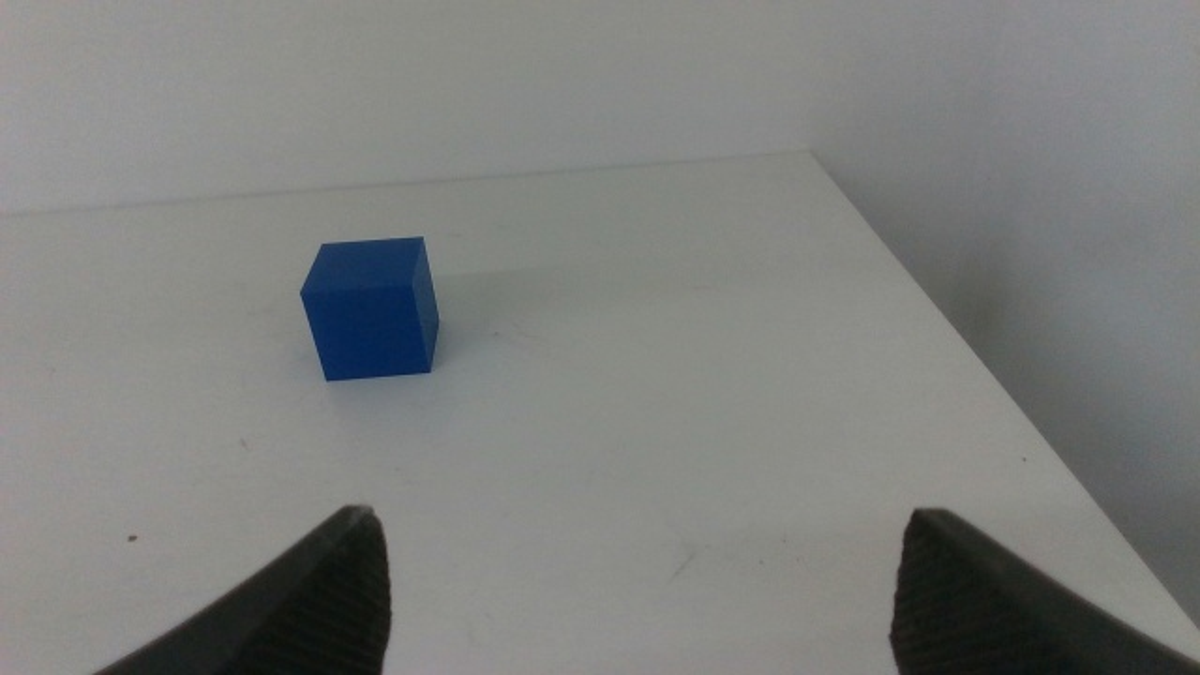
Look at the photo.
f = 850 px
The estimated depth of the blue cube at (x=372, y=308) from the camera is 39.2 centimetres.
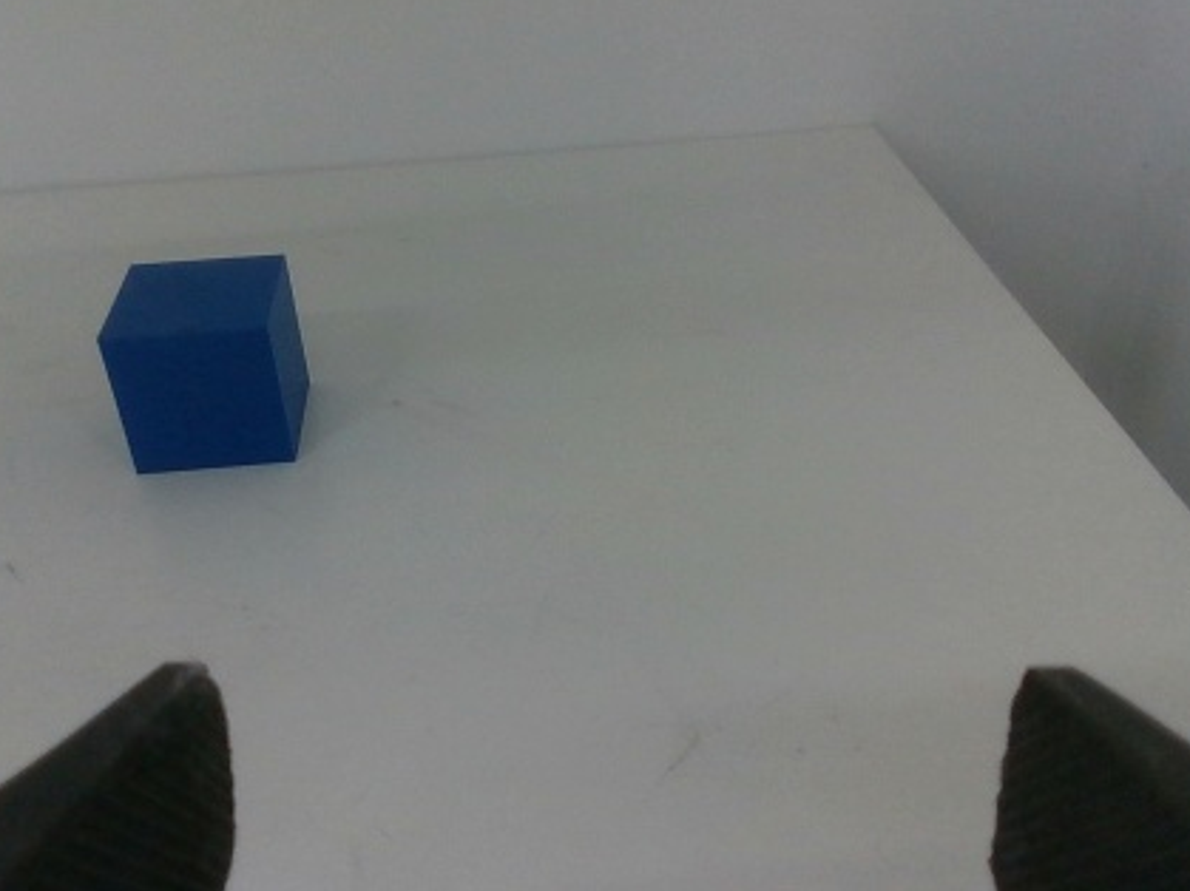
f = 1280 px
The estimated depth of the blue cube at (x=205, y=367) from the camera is 39.3 centimetres.
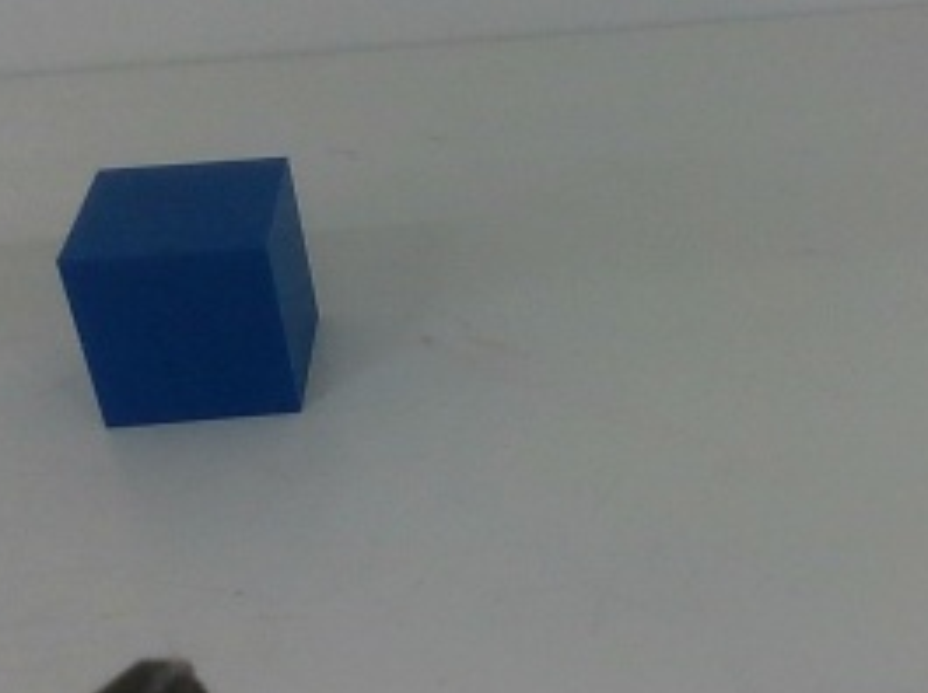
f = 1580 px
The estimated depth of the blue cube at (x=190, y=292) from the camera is 39.1 centimetres.
